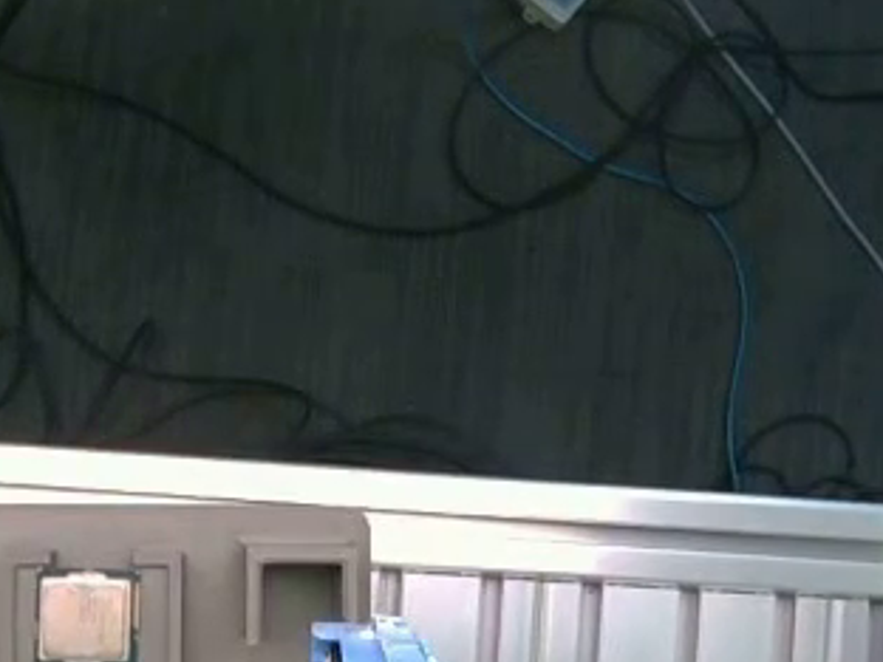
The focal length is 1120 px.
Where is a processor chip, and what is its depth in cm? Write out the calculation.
Position in the image: (83, 612)
Opposite edges: (38, 619), (134, 619)
Span in the image = 134 - 38 = 96 px
Actual span ≈ 3.4 cm
Depth = focal length × actual span / span in the image = 1120 × 3.4 / 96 = 39.7 cm
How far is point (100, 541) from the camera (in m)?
0.410
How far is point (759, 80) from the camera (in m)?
1.301
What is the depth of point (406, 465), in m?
1.263
